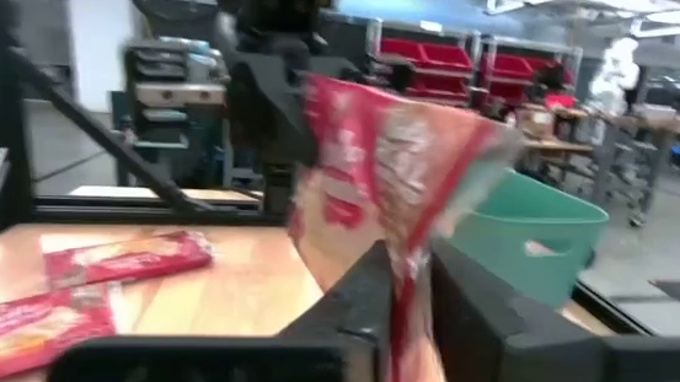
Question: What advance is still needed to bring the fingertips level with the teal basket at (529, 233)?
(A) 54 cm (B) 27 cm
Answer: (B) 27 cm

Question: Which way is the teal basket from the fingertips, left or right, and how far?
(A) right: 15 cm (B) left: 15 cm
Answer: (A) right: 15 cm

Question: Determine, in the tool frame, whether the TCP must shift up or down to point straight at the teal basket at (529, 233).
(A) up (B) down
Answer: (B) down

